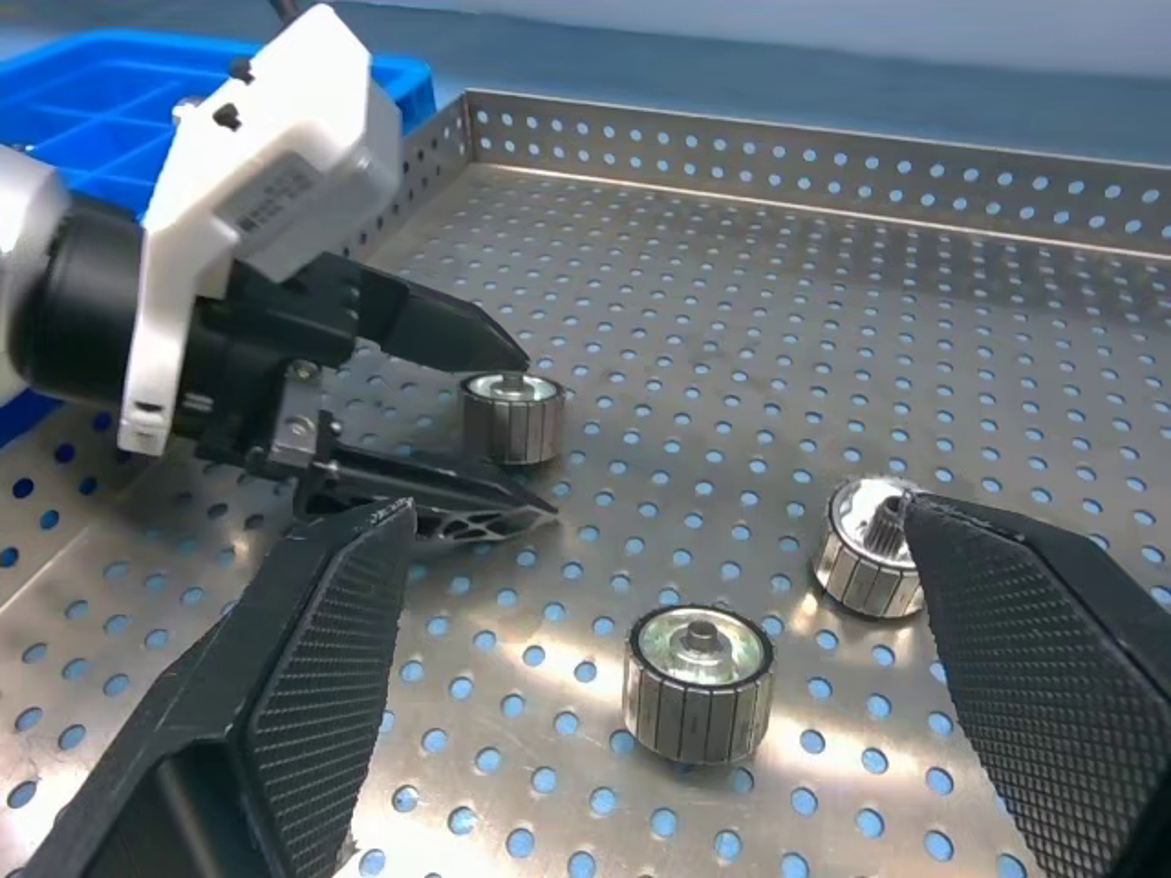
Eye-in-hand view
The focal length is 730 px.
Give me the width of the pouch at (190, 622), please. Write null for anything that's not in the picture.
null
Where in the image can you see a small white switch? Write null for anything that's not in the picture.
null
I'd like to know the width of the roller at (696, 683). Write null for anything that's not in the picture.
3.7 centimeters
